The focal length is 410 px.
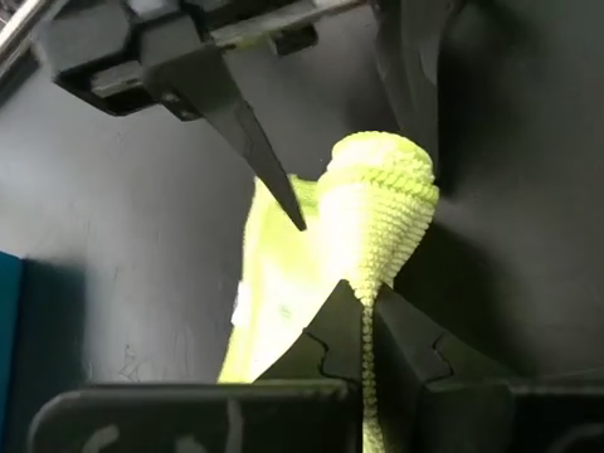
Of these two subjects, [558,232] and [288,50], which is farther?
[288,50]

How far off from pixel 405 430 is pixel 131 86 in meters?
0.14

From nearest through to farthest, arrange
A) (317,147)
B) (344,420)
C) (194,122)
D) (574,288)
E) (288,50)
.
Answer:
1. (344,420)
2. (574,288)
3. (288,50)
4. (317,147)
5. (194,122)

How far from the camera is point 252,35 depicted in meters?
0.16

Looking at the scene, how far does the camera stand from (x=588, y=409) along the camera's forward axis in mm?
34

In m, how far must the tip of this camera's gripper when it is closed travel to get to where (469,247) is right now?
0.07

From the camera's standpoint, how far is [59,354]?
0.31 m

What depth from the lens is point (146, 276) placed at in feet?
0.91

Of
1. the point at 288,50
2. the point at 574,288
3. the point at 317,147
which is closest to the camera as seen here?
the point at 574,288

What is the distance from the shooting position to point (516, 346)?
0.14 metres

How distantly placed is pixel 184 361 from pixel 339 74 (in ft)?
0.60

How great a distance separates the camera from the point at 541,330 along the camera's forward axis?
135 millimetres

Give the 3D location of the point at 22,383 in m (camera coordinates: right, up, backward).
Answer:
(-0.224, -0.125, -0.335)

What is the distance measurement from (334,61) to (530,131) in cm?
11.6

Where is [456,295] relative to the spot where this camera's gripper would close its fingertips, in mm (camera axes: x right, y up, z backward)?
(44, -7, -46)

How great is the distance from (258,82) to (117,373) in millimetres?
207

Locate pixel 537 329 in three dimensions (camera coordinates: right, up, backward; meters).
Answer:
(0.082, -0.036, -0.135)

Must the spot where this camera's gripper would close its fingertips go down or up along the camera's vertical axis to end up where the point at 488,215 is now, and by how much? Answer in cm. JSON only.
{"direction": "up", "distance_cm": 2.4}

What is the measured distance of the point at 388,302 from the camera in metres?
0.09

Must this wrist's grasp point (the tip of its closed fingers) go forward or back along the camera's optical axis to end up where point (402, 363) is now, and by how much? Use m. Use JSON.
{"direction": "back", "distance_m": 0.040}

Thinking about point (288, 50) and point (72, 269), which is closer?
point (288, 50)

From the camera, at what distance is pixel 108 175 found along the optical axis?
342 mm

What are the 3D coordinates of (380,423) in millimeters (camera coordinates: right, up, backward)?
(17, -42, -86)

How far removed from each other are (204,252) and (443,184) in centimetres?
14.6

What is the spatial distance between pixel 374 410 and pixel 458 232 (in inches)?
3.71

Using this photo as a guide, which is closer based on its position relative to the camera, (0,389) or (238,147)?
(238,147)

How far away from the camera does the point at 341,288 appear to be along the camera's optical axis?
97mm
